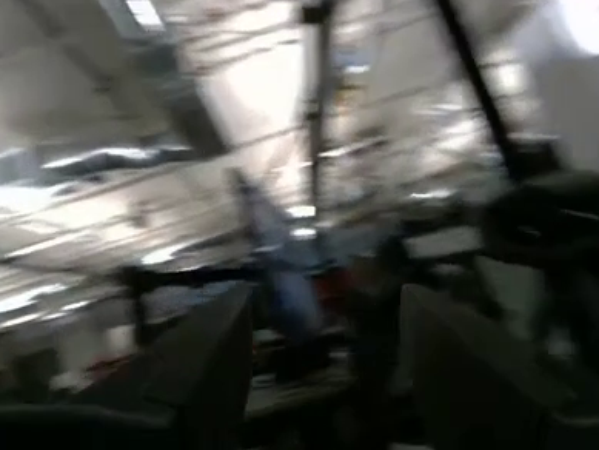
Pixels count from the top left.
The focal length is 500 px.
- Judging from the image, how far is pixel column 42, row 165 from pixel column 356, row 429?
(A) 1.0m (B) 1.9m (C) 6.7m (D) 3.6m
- D
